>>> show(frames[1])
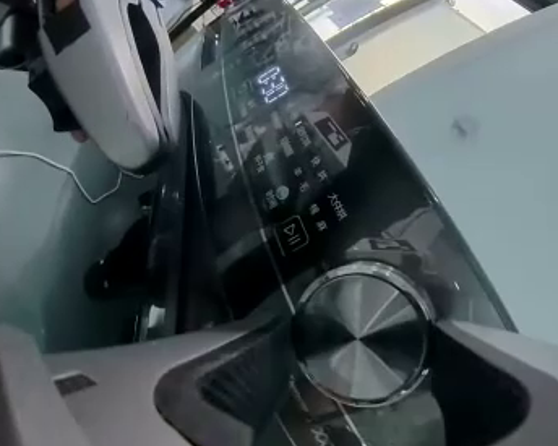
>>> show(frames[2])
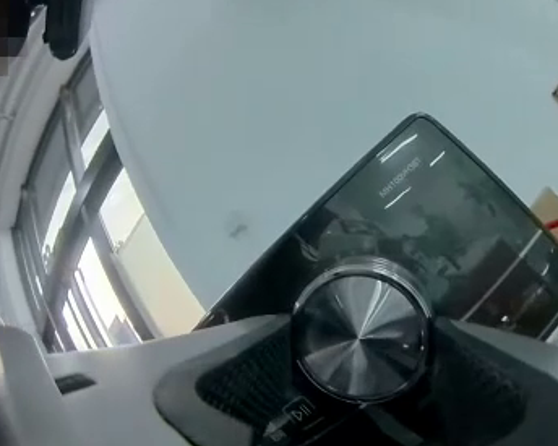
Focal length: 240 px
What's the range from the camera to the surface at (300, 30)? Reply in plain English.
About 95.7 cm.

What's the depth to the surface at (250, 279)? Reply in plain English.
It's 12.8 cm away.

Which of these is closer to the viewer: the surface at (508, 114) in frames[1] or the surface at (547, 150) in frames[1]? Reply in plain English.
The nearer one is the surface at (547, 150) in frames[1].

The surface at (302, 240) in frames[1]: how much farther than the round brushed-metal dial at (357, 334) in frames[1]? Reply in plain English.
Around 3.0 cm, I think.

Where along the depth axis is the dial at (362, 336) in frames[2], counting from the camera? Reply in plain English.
The dial at (362, 336) in frames[2] sits about 9.1 cm away.

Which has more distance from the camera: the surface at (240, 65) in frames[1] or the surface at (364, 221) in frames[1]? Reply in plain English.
The surface at (240, 65) in frames[1], I'd say.

